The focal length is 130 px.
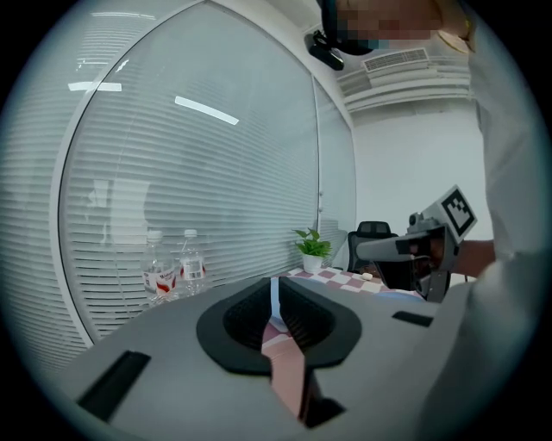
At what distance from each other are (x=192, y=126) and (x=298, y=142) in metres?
0.548

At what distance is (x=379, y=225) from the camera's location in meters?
1.106

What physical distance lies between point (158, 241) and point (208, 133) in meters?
0.350

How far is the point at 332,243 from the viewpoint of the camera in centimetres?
101.6

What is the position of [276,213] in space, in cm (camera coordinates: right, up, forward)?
(0.9, 1.9, 58.3)

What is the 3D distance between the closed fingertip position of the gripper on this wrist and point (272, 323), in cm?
26.8

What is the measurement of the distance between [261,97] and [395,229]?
1.897 m

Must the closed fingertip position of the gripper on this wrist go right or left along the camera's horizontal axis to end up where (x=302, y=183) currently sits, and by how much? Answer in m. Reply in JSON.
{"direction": "right", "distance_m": 0.148}

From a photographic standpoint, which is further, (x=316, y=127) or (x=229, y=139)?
(x=316, y=127)

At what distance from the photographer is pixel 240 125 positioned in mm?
422

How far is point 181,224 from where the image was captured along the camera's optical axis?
32.6 centimetres

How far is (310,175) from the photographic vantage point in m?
0.753

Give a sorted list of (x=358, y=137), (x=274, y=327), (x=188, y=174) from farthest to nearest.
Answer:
(x=358, y=137) > (x=188, y=174) > (x=274, y=327)

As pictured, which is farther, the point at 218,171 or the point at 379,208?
the point at 379,208

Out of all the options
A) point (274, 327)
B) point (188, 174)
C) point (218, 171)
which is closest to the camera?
point (274, 327)

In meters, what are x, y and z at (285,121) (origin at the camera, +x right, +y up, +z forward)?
(0.056, 0.501, 0.587)

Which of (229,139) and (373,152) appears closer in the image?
(229,139)

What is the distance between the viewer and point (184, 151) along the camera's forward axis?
30.9cm

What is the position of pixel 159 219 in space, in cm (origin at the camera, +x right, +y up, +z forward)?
(-31.0, -0.5, 28.1)

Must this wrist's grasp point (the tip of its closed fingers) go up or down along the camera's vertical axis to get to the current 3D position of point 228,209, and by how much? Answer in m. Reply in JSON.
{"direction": "up", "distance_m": 0.080}

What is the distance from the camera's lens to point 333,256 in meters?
1.056

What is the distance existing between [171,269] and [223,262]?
0.697 ft

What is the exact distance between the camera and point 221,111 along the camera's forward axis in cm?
36.4

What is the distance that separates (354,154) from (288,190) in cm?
168.3

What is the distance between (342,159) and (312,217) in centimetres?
85.3

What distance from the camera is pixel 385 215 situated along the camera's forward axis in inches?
53.41

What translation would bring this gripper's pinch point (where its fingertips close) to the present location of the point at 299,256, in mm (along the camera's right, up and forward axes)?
(139, -173, 617)
